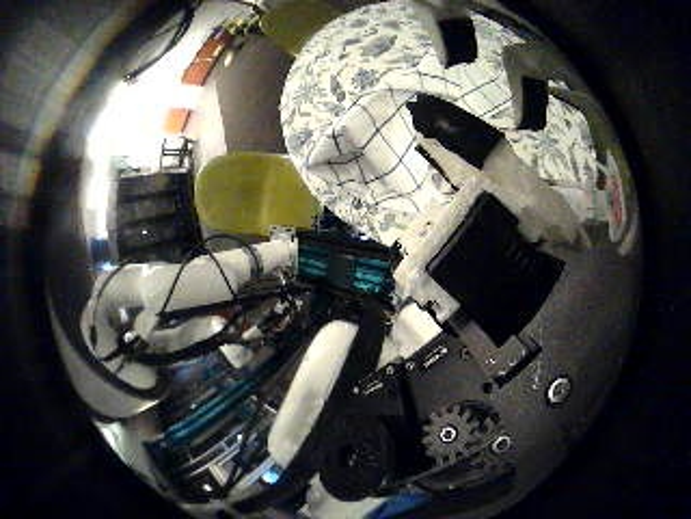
<question>Tell me the distance between pixel x=370, y=174 and pixel x=275, y=193.
(a) 31 inches
(b) 57 inches</question>
<answer>(a) 31 inches</answer>
<question>Please give distance of pixel x=374, y=286 from pixel x=242, y=355.
(a) 18 inches
(b) 9 inches
(c) 4 inches
(d) 37 inches</question>
<answer>(a) 18 inches</answer>
<question>I need to know: is pixel x=361, y=271 over 40 inches from the camera?
(a) Yes
(b) No</question>
<answer>(b) No</answer>
<question>Give me the direct distance from pixel x=357, y=189 to pixel x=342, y=284.
(a) 12 inches
(b) 7 inches</question>
<answer>(a) 12 inches</answer>
<question>As seen in the photo, which lies farther from the camera: pixel x=242, y=355 or pixel x=275, y=193?
(a) pixel x=275, y=193
(b) pixel x=242, y=355</question>
<answer>(a) pixel x=275, y=193</answer>
<question>Looking at this photo, what's the depth of pixel x=370, y=174?
(a) 5 inches
(b) 12 inches
(c) 18 inches
(d) 8 inches</question>
<answer>(b) 12 inches</answer>
<question>Let me know the depth of pixel x=374, y=286.
(a) 17 inches
(b) 30 inches</question>
<answer>(a) 17 inches</answer>
